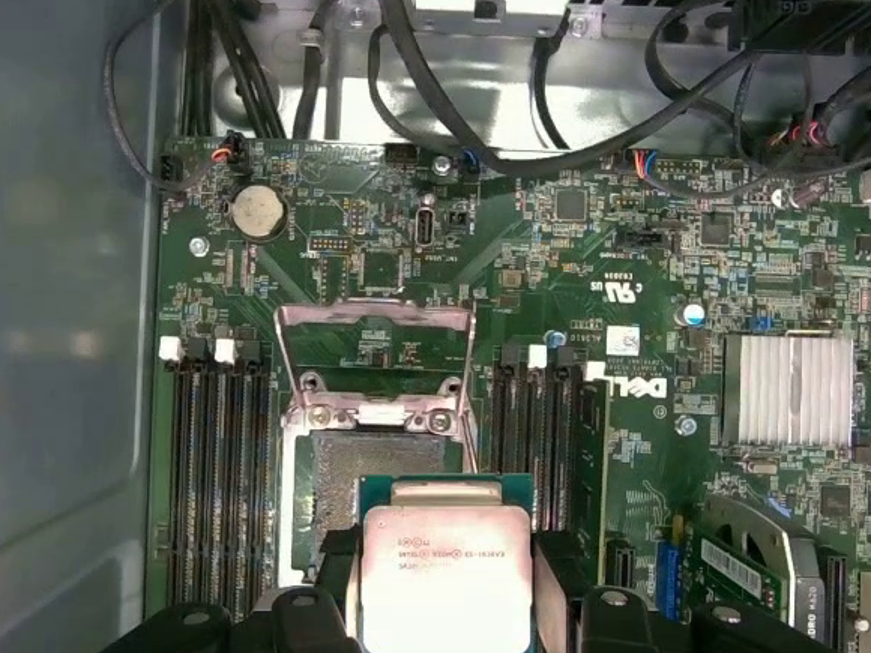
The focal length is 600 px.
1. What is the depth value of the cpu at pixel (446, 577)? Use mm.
143 mm
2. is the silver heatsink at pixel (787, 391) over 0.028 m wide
Yes
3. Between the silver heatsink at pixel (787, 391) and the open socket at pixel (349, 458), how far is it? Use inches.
6.7 in
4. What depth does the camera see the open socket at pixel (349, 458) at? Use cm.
23.1 cm
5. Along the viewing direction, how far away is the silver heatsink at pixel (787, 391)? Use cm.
22.6 cm
